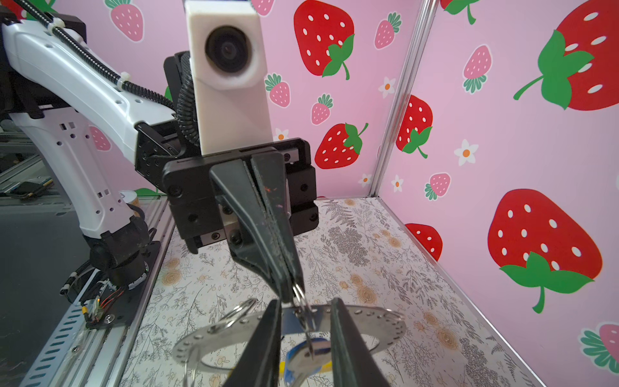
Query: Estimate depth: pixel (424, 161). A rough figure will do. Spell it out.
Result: Sixty-nine centimetres.
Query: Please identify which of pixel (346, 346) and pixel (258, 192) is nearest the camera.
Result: Pixel (346, 346).
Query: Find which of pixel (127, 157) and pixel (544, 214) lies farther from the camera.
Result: Pixel (544, 214).
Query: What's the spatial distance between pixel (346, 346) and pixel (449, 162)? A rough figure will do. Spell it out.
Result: Sixty-eight centimetres.
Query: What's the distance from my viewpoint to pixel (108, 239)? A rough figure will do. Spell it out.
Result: Thirty-eight centimetres.
